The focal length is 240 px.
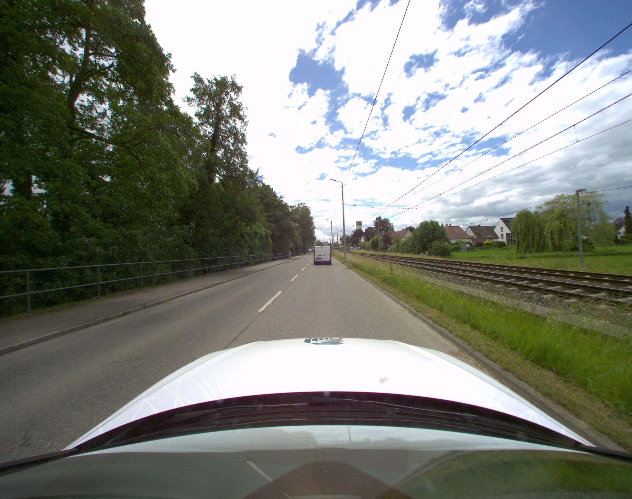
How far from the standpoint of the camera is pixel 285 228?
153ft

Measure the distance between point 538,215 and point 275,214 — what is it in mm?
59057

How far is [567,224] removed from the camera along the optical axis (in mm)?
47878

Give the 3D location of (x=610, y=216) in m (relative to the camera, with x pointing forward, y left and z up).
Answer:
(47.15, -57.86, 6.11)

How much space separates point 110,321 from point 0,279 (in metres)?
4.14

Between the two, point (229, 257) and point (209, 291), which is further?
point (229, 257)

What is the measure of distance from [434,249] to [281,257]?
29.6 m

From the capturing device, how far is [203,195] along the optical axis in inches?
683

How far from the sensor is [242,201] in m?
18.2

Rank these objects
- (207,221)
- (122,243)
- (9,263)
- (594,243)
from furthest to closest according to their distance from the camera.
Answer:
(594,243)
(207,221)
(122,243)
(9,263)

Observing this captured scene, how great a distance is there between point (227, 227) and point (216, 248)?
4736 mm

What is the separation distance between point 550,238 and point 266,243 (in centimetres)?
5690

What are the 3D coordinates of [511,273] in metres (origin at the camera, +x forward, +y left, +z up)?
(11.81, -9.52, -1.26)

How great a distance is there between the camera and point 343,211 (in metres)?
26.0

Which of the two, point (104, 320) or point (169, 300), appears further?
point (169, 300)

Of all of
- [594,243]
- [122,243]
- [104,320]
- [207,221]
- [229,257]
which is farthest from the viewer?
[594,243]

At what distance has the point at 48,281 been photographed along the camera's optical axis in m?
7.70

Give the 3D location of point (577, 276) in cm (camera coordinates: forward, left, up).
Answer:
(954, -1036, -115)

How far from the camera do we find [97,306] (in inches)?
283

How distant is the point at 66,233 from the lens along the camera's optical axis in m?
8.37

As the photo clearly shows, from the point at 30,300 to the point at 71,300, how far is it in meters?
1.12

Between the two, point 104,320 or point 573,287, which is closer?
point 104,320

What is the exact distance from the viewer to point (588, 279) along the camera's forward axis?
9.06 meters
